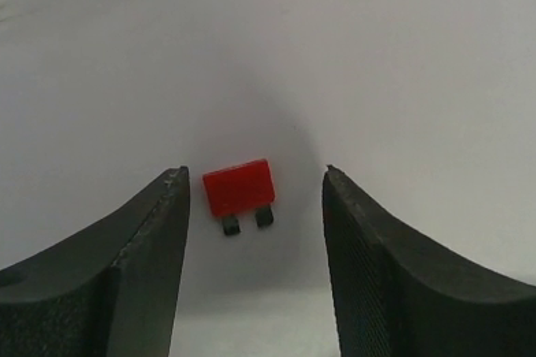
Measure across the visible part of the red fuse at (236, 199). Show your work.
True span ≈ 1.9 cm
Endpoints: (209, 206), (274, 190)
Span in pixels = sqrt((274 - 209)^2 + (206 - 190)^2) = 67 px
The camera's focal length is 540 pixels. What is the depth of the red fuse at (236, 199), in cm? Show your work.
Distance from the camera = focal length * true span / span in pixels = 540 * 1.9 / 67 = 15.3 cm
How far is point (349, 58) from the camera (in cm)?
16.0
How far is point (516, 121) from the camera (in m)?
0.17
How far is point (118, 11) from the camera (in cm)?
15.3
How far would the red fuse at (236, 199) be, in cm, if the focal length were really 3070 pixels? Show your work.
Distance from the camera = focal length * true span / span in pixels = 3070 * 1.9 / 67 = 87.1 cm
